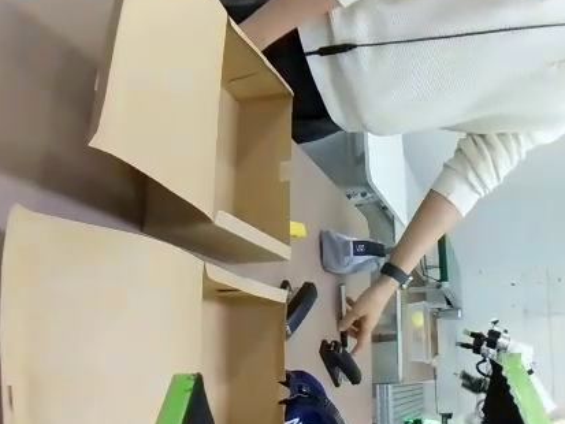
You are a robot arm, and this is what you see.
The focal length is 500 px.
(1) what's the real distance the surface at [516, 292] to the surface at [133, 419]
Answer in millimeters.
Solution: Approx. 3599 mm
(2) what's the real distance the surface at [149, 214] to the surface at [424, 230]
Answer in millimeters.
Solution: Approx. 653 mm
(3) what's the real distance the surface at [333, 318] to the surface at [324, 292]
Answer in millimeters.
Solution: Approx. 66 mm
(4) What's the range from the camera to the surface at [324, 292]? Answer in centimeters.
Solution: Approx. 95.3 cm
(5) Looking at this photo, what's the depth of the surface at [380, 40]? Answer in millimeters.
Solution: Approx. 793 mm
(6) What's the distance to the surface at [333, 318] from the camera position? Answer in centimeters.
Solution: Approx. 97.8 cm
